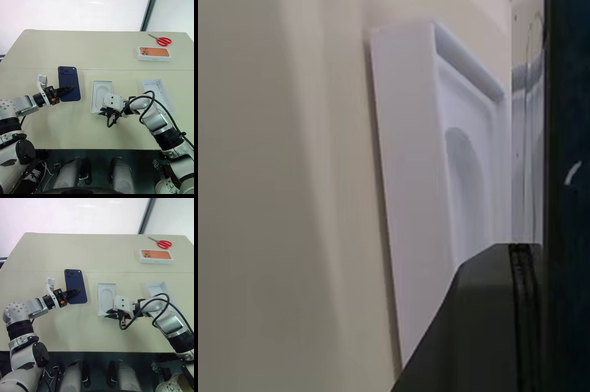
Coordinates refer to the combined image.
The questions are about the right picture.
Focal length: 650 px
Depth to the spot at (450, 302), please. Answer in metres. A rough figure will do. 0.08 m.
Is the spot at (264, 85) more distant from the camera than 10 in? No.
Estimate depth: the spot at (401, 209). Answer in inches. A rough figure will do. 9 in.
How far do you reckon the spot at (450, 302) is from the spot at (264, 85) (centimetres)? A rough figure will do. 11 cm.
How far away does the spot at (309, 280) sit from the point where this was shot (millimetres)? 172 mm.
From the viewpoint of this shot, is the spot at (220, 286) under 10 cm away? No.
